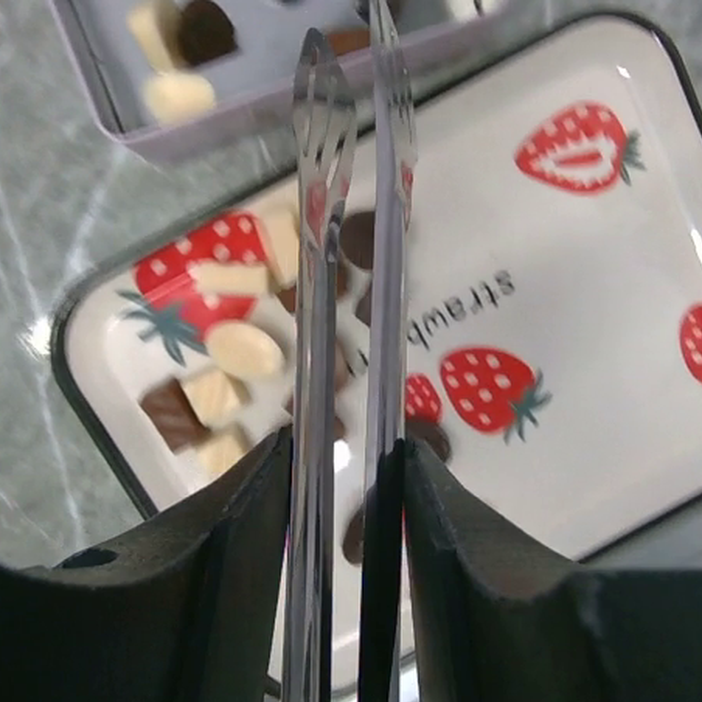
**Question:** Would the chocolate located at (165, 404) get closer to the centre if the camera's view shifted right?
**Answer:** no

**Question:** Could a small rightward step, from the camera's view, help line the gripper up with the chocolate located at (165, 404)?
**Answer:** no

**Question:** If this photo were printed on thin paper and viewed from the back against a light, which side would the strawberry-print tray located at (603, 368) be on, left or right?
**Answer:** left

